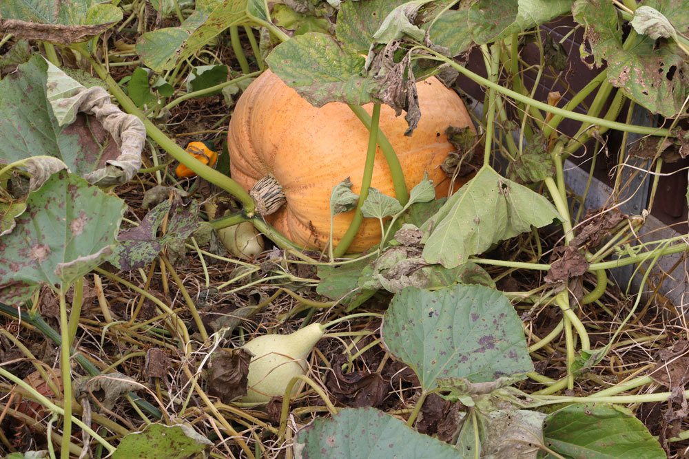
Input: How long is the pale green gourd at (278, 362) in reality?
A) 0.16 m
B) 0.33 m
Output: A)
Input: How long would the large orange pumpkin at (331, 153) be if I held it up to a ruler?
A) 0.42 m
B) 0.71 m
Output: A)
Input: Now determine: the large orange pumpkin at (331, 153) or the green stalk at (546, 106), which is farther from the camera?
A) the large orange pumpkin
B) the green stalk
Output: A)
